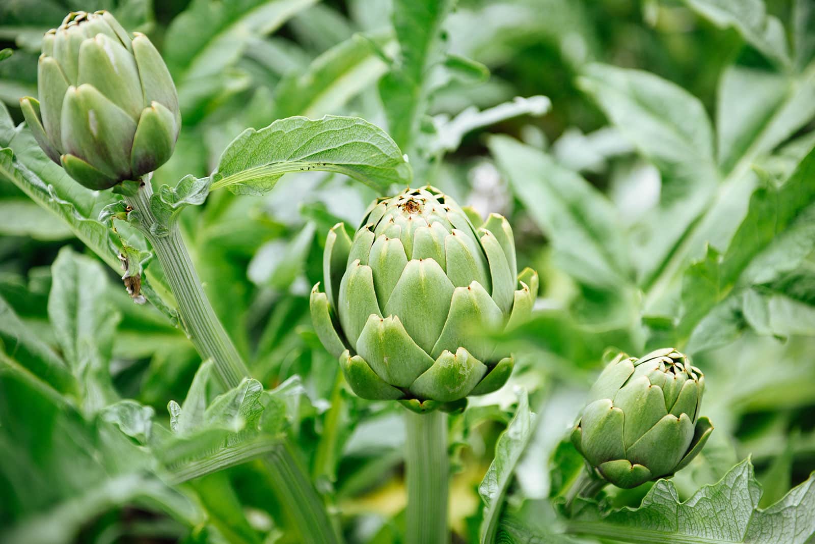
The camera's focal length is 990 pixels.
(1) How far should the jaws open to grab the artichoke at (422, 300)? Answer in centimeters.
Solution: 9.3 cm
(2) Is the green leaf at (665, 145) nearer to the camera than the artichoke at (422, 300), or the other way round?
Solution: The artichoke
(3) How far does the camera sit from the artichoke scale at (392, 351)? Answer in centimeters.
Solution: 43.6 cm
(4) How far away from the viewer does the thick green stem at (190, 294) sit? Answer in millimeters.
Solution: 462 mm
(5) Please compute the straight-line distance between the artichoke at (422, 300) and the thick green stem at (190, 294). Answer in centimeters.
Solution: 11.0 cm
